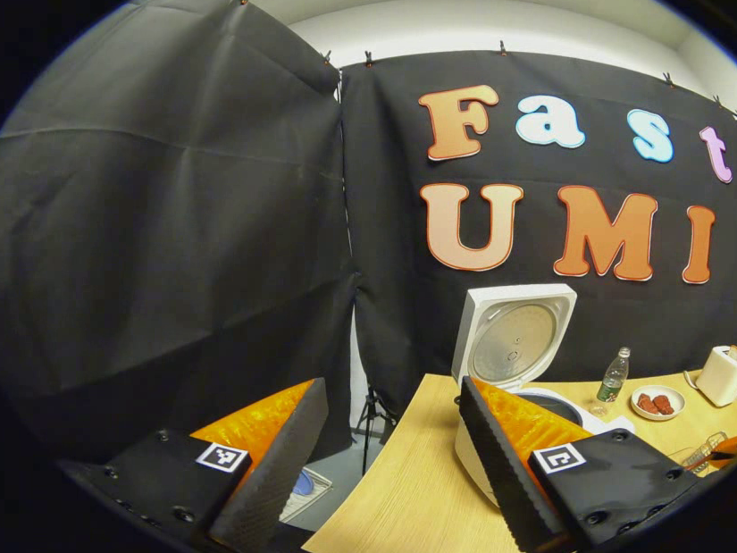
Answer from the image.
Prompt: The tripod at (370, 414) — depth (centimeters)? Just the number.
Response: 124.5

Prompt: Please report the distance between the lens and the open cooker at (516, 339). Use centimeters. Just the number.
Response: 46.7

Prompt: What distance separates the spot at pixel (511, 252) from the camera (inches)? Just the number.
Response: 31.3

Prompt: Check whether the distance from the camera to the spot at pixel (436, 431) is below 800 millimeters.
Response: Yes

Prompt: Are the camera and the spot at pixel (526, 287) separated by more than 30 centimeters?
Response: Yes

